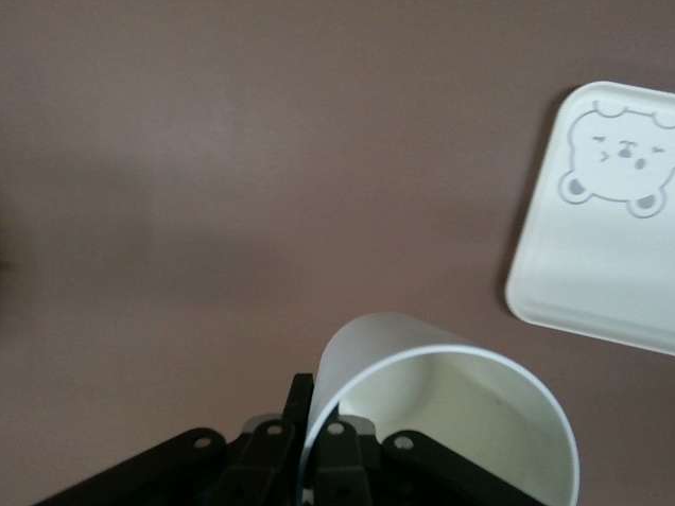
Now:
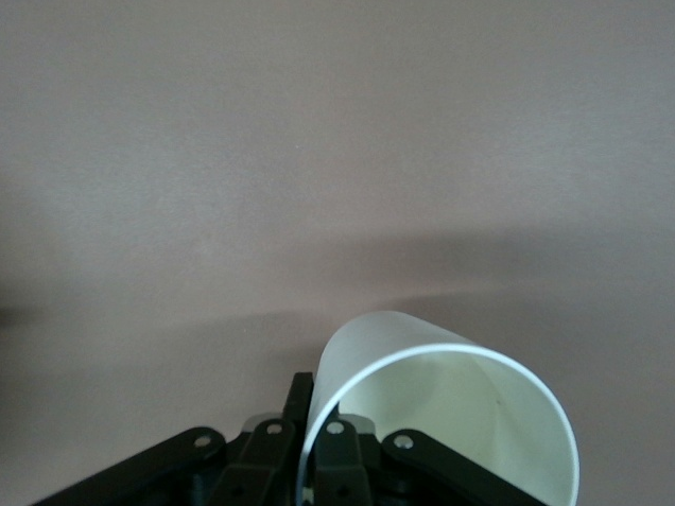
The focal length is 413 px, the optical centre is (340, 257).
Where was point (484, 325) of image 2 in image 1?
[241, 329]
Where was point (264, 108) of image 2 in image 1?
[136, 183]
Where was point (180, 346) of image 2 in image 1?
[80, 300]
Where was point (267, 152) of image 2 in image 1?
[135, 208]
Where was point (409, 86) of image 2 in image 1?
[216, 186]
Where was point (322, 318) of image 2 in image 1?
[153, 304]
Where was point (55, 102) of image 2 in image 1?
[29, 158]
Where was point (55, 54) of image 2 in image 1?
[32, 132]
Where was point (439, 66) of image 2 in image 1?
[235, 178]
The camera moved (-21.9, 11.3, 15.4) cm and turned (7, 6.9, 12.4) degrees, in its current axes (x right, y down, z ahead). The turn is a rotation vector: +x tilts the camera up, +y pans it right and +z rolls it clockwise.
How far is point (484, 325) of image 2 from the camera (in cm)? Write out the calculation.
Same point in image 1: (241, 329)
Lens distortion: small
With the camera's turn undone = (241, 329) rotated by (-7, -6.9, -12.4) degrees = (208, 413)
Shift in x = 208 - 484 = -276 px
Pixels from centre = 208 - 340 = -132 px
Depth = (focal length * move right - pixels from centre * move ahead) / shift = (413 * (-21.9) - (-132) * 15.4) / (-276) = (-9044.7 - (-2032.8)) / (-276) = -7011.9 / (-276) = 25.4 cm
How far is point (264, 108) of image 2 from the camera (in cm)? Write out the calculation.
Same point in image 1: (136, 183)
Lens distortion: small
With the camera's turn undone = (136, 183) rotated by (-7, -6.9, -12.4) degrees = (66, 284)
Shift in x = 66 - 264 = -198 px
Pixels from centre = 66 - 340 = -274 px
Depth = (focal length * move right - pixels from centre * move ahead) / shift = (413 * (-21.9) - (-274) * 15.4) / (-198) = (-9044.7 - (-4219.6)) / (-198) = -4825.1 / (-198) = 24.4 cm
